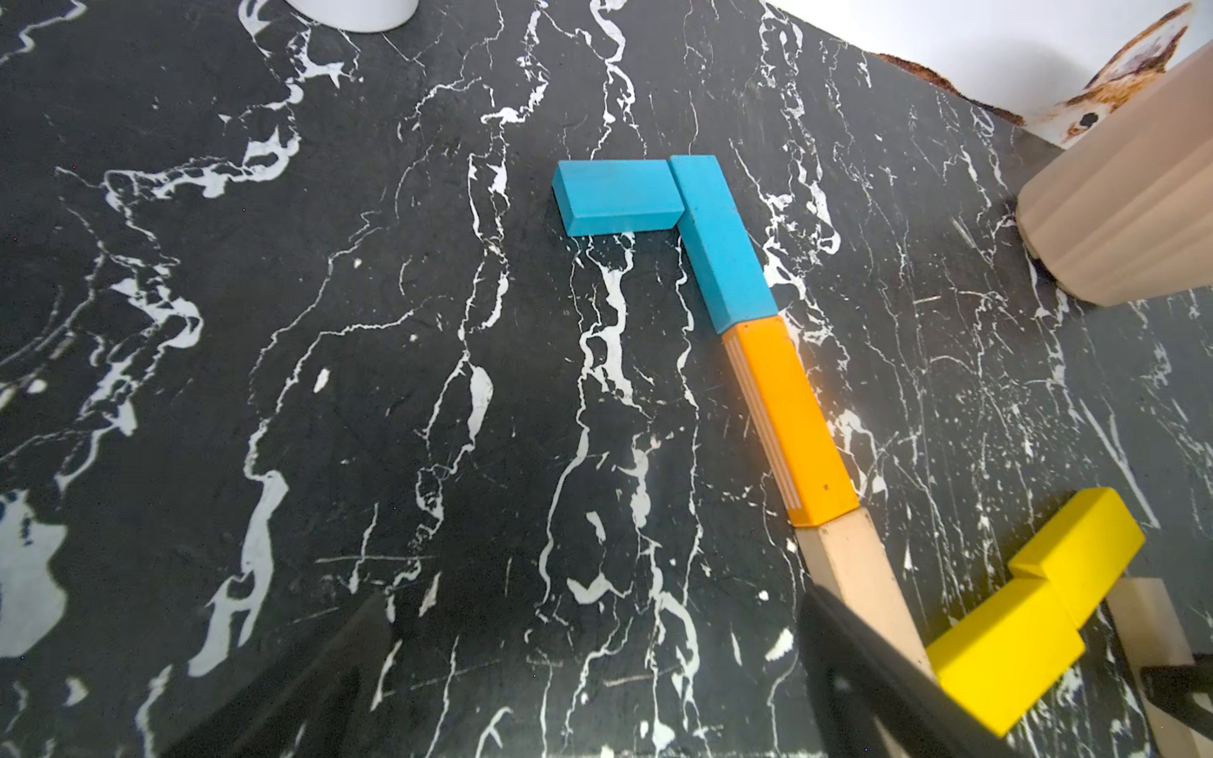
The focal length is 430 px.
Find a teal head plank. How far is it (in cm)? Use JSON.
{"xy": [613, 196], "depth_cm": 20.0}
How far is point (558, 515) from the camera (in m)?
0.16
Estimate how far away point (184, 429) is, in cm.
13.4
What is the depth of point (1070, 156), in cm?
30.1
